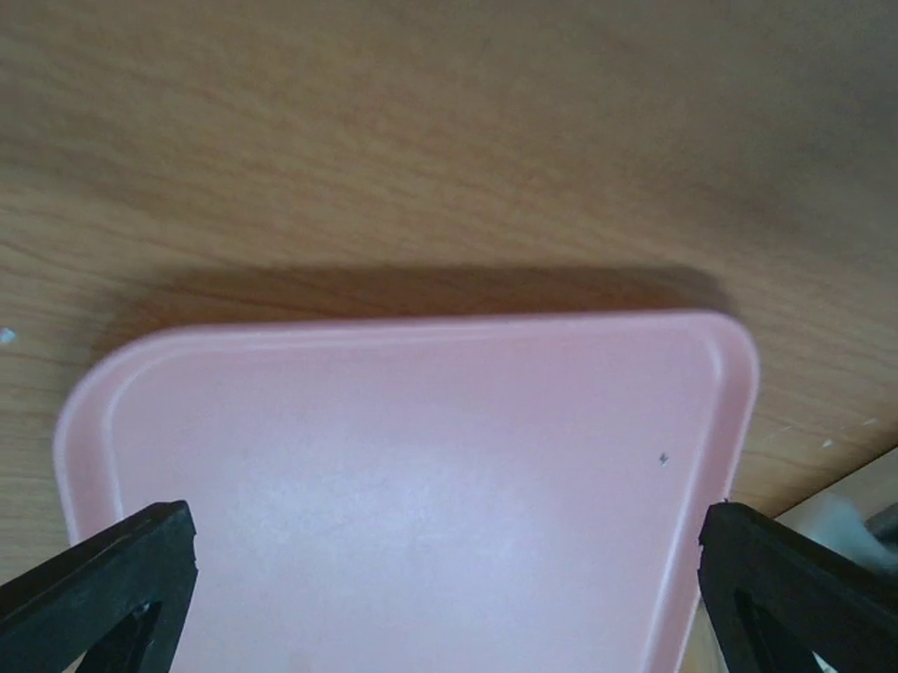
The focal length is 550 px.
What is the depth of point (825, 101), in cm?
18.4
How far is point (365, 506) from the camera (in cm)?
17.9
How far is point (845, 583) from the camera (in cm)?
6.3
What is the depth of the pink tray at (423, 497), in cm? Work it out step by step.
Real span: about 22.5 cm
Opposite edges: (61, 492), (726, 492)
Apparent span = 726 - 61 = 665 px
Distance from the camera = focal length * real span / apparent span = 550 * 22.5 / 665 = 18.6 cm
